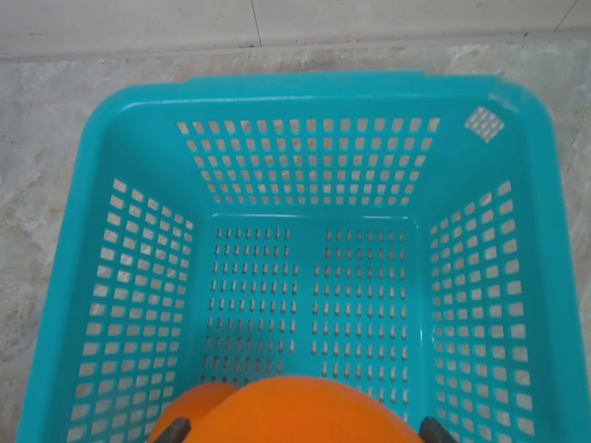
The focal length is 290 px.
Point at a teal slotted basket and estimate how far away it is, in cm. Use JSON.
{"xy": [321, 225], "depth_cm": 26.7}
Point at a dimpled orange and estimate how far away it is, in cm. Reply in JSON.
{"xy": [198, 394], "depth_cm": 19.2}
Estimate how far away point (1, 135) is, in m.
0.33
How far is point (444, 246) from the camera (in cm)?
21.8
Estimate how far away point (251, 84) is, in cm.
17.4
